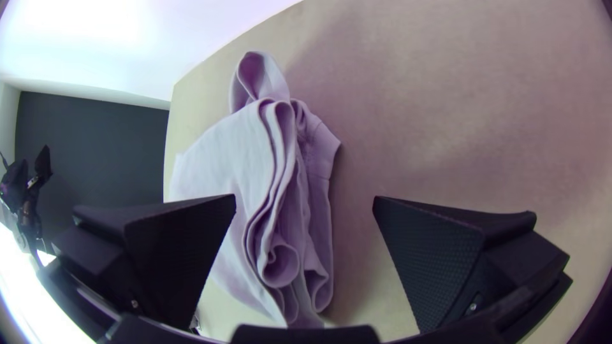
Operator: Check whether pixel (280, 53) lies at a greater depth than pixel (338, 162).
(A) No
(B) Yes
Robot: (B) Yes
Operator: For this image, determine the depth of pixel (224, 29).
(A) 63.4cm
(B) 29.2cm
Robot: (B) 29.2cm
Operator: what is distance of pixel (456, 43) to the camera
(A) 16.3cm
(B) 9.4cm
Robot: (B) 9.4cm
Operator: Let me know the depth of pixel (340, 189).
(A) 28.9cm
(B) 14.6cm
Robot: (B) 14.6cm
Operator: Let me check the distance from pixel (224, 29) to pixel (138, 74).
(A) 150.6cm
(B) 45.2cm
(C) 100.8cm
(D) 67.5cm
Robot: (B) 45.2cm
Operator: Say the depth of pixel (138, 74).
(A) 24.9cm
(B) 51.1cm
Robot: (B) 51.1cm
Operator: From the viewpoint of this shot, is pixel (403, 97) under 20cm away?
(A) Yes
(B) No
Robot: (A) Yes
